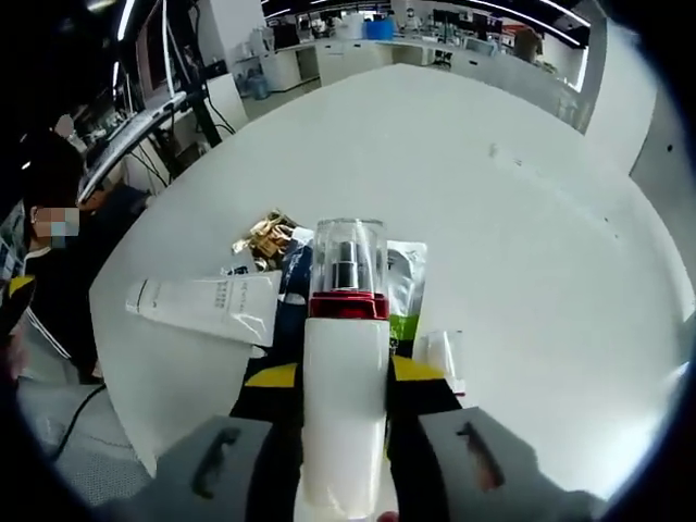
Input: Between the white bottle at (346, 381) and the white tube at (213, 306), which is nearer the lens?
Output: The white bottle.
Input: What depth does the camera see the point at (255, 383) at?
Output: 7.9 cm.
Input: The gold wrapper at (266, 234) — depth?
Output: 20.9 cm.
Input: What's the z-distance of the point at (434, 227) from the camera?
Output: 19.7 cm.
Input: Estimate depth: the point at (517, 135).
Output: 29.3 cm.
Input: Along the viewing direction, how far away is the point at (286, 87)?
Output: 250.6 cm.
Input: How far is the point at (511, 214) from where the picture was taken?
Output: 19.7 cm.
